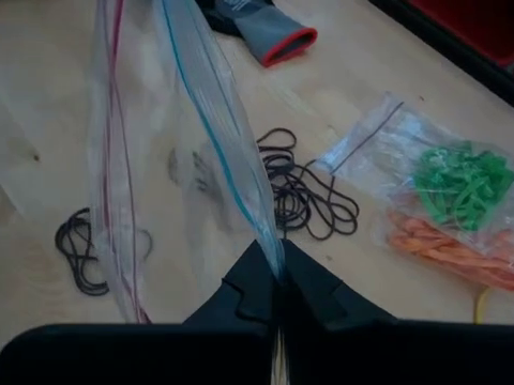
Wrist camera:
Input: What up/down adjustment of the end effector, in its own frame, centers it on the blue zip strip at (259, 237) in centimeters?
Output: 0.9 cm up.
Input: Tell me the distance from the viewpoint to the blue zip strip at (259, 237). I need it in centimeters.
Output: 10.0 cm.
